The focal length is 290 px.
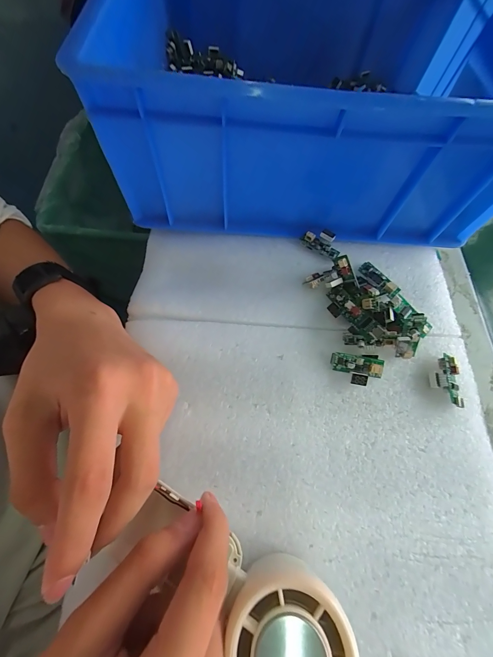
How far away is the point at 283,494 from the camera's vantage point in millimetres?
186

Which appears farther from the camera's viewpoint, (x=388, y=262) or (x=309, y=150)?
(x=388, y=262)

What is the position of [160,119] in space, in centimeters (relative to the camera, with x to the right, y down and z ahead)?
(-5.5, -13.5, 18.6)

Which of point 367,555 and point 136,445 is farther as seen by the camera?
point 367,555

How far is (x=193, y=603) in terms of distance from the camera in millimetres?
114

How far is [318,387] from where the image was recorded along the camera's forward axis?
21.6cm

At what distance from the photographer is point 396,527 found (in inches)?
7.24

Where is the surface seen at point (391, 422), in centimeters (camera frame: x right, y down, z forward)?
(10.6, 6.9, 21.0)

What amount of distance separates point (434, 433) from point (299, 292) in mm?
146

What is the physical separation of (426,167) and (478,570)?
0.267 metres

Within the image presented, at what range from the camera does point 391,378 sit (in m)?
0.222

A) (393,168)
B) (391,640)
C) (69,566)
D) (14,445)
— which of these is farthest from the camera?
(393,168)

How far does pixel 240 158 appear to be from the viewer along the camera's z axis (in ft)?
0.682

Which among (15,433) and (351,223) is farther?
(351,223)

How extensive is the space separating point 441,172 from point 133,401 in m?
0.257

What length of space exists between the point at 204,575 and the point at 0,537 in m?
0.227

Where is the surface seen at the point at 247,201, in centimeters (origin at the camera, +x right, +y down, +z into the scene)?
(0.1, -11.0, 25.0)

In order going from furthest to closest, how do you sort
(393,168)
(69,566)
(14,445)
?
1. (393,168)
2. (14,445)
3. (69,566)

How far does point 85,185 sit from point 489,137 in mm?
965

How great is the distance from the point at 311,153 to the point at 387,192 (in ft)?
0.260

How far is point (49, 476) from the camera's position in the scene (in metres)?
0.138

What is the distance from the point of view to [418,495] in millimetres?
192

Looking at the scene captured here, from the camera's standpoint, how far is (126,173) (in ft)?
0.738
